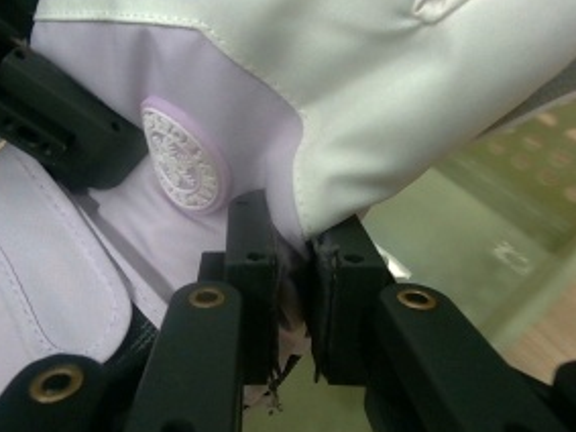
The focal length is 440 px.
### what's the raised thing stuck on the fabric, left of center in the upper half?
a round embossed badge

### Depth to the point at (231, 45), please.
The depth of the point at (231, 45) is 3.2 inches.

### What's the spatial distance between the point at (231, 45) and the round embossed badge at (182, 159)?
The 3D distance between the point at (231, 45) and the round embossed badge at (182, 159) comes to 1.1 inches.

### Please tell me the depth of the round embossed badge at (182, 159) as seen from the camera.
Along the camera's viewing axis, the round embossed badge at (182, 159) is 3.7 inches out.

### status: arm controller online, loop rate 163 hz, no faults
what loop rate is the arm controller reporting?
it's reporting a loop rate of 163 hz.

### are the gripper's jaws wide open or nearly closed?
they're nearly closed, with some fabric pinched between them.

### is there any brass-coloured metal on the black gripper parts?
yes, brass-coloured rings

